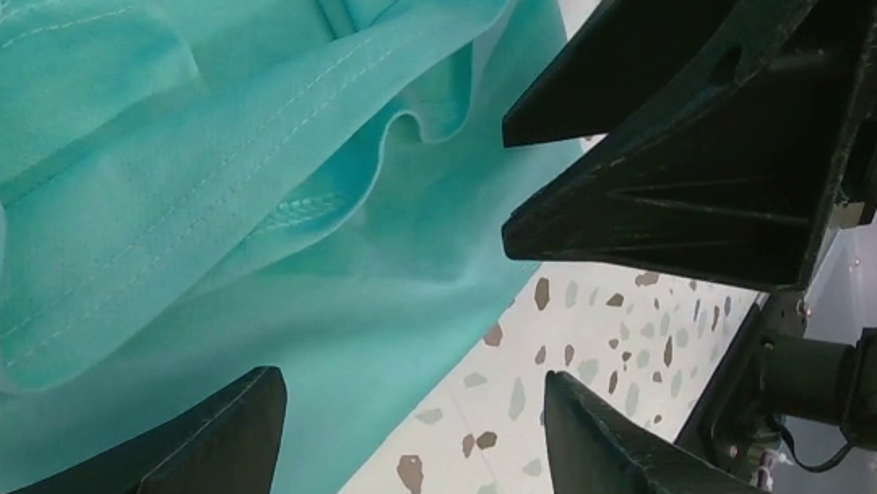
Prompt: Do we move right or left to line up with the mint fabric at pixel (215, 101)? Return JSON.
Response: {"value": "left"}

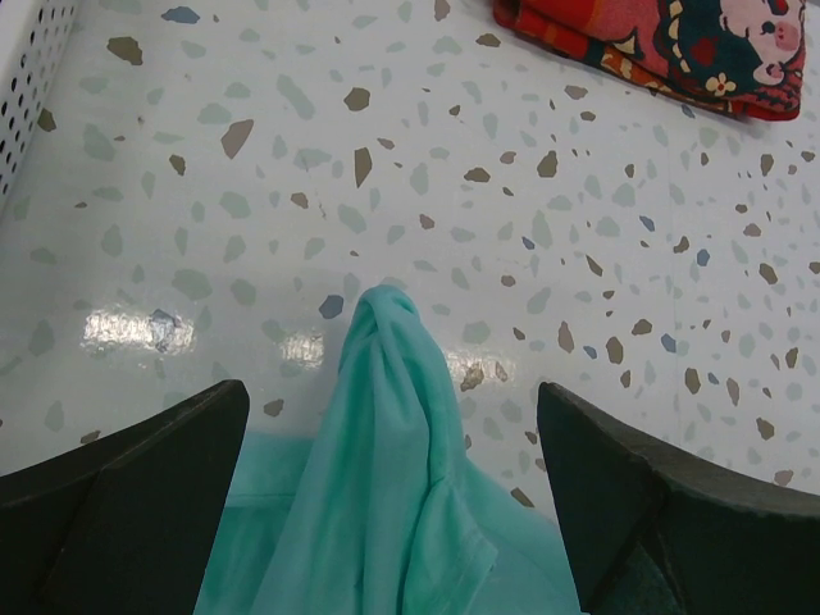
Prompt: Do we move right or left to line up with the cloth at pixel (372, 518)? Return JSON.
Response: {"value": "left"}

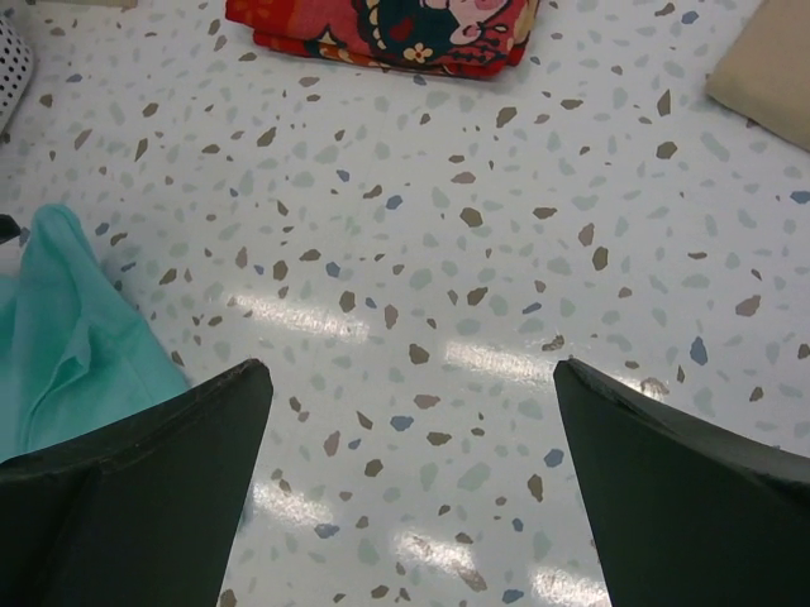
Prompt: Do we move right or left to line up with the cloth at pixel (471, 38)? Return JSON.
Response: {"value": "right"}

